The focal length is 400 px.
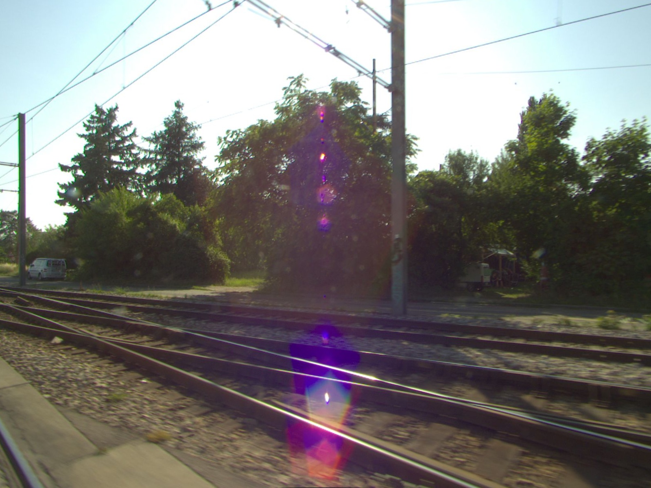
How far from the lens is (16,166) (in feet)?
83.5

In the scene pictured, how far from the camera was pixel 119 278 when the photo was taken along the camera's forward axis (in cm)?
3105

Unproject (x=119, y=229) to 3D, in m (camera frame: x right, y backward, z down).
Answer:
(-15.30, -29.39, -0.99)

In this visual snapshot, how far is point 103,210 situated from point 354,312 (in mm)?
26298

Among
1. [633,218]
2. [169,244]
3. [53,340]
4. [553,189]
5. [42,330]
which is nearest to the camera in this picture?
[53,340]

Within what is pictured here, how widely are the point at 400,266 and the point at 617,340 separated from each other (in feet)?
16.2

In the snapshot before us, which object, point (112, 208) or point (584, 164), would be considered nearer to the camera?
point (584, 164)

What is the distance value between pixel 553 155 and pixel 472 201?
13.7 feet

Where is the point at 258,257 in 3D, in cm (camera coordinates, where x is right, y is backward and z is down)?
(-342, -2034, 65)

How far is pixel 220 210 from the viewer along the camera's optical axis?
20.8 meters

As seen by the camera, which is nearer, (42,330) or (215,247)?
(42,330)

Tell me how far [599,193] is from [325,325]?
1231 centimetres

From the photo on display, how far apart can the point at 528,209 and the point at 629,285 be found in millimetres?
4515

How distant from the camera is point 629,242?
14.2m

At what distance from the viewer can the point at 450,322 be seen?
9760 millimetres

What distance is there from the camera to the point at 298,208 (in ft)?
63.6

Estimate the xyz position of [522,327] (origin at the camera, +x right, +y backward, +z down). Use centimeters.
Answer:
(442, -903, 180)

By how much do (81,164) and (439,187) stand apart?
160 feet

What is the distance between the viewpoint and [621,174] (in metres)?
15.4

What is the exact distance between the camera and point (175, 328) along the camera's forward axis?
28.2ft

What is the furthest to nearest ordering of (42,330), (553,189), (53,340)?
(553,189) → (42,330) → (53,340)

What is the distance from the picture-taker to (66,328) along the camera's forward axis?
29.6ft

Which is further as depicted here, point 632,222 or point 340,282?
point 340,282
